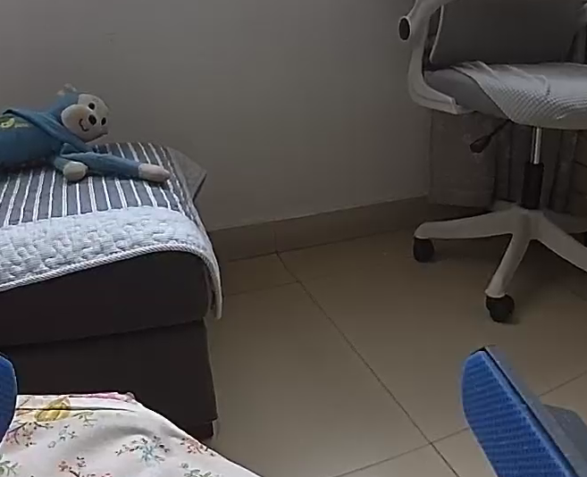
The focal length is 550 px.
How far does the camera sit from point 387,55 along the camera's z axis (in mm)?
1365

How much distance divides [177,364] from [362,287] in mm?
621

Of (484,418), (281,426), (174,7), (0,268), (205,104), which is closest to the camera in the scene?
(484,418)

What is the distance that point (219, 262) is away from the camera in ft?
4.627

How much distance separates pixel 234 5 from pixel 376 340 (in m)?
0.801

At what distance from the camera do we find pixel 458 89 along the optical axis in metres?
1.104

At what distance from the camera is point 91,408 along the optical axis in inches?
20.89

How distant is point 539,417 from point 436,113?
143.1cm

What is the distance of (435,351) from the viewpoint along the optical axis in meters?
1.048

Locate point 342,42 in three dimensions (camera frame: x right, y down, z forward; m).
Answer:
(0.128, -0.484, 1.311)

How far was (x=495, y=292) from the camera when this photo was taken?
1.124 m

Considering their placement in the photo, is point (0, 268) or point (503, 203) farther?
point (503, 203)

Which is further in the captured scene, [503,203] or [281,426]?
[503,203]

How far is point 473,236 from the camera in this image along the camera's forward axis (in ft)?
4.395

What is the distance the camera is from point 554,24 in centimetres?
122.4

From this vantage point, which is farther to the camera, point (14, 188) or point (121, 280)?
point (14, 188)

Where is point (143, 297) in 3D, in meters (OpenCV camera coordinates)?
(-0.189, 0.076, 0.682)

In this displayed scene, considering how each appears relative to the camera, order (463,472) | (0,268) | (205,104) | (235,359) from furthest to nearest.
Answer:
1. (205,104)
2. (235,359)
3. (463,472)
4. (0,268)

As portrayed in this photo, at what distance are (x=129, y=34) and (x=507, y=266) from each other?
984 millimetres

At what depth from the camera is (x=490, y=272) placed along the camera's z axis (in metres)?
1.312

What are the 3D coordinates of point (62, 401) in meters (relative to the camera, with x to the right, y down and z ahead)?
(-0.241, 0.178, 0.535)

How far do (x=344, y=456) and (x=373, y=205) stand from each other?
840 mm

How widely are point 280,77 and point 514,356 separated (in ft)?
2.706
